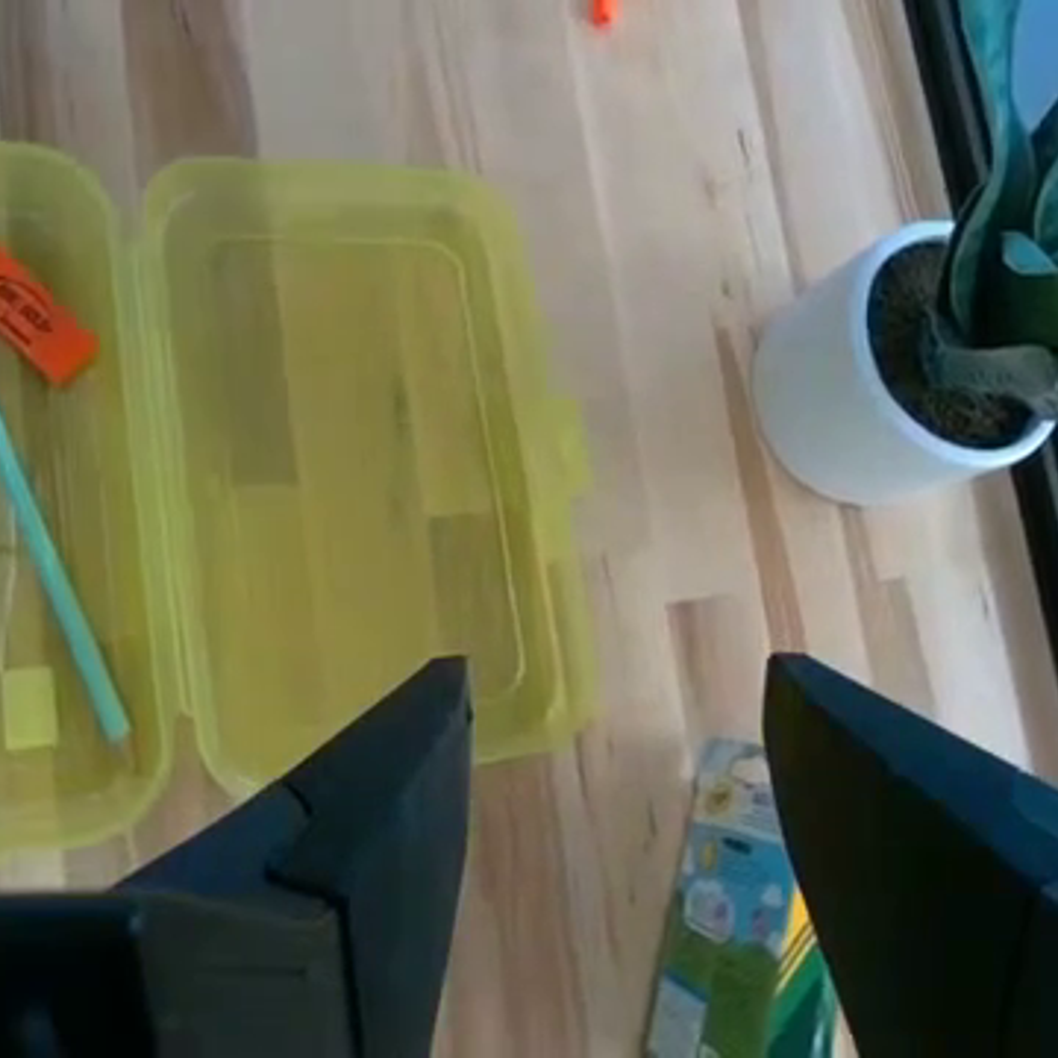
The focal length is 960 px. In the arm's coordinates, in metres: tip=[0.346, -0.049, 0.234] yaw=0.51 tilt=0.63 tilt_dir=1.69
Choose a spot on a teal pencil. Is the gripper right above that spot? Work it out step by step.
Teal pencil: pixel (27, 536)
Spot straight below the gripper: (374, 731)
Offset right in the picture ≈ -0.115 m
Offset up in the picture ≈ 0.060 m
Picture right, in the arm's axes = (cos(yaw), sin(yaw)) = (cos(0.51), sin(0.51)) = (0.873, 0.488)
Picture up, in the arm's axes = (-sin(yaw), cos(yaw)) = (-0.488, 0.873)
Move = offset right × picture right + offset up × picture up = -0.115 × (0.873, 0.488) + 0.060 × (-0.488, 0.873) = (-0.130, -0.004) m
Goal = tip + move = (0.346, -0.049) + (-0.130, -0.004) = (0.216, -0.053) m
Distance to move = √((-0.130)² + (-0.004)²) = 0.130 m
Lined up (within 0.02 m)? 0.130 ≥ 0.02, so no
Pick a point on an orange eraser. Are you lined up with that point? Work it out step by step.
Orange eraser: pixel (27, 307)
Spot straight below the gripper: (374, 731)
Offset right in the picture ≈ -0.124 m
Offset up in the picture ≈ 0.137 m
Picture right, in the arm's axes = (cos(yaw), sin(yaw)) = (cos(0.51), sin(0.51)) = (0.873, 0.488)
Picture up, in the arm's axes = (-sin(yaw), cos(yaw)) = (-0.488, 0.873)
Move = offset right × picture right + offset up × picture up = -0.124 × (0.873, 0.488) + 0.137 × (-0.488, 0.873) = (-0.175, 0.059) m
Goal = tip + move = (0.346, -0.049) + (-0.175, 0.059) = (0.171, 0.010) m
Distance to move = √((-0.175)² + 0.059²) = 0.185 m
Lined up (within 0.02 m)? 0.185 ≥ 0.02, so no
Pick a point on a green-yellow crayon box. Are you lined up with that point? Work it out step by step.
Green-yellow crayon box: pixel (736, 918)
Spot straight below the gripper: (374, 731)
Offset right in the picture ≈ 0.115 m
Offset up in the picture ≈ -0.060 m
Picture right, in the arm's axes = (cos(yaw), sin(yaw)) = (cos(0.51), sin(0.51)) = (0.873, 0.488)
Picture up, in the arm's axes = (-sin(yaw), cos(yaw)) = (-0.488, 0.873)
Move = offset right × picture right + offset up × picture up = 0.115 × (0.873, 0.488) + (-0.060) × (-0.488, 0.873) = (0.130, 0.004) m
Goal = tip + move = (0.346, -0.049) + (0.130, 0.004) = (0.476, -0.045) m
Distance to move = √(0.130² + 0.004²) = 0.130 m
Lined up (within 0.02 m)? 0.130 ≥ 0.02, so no
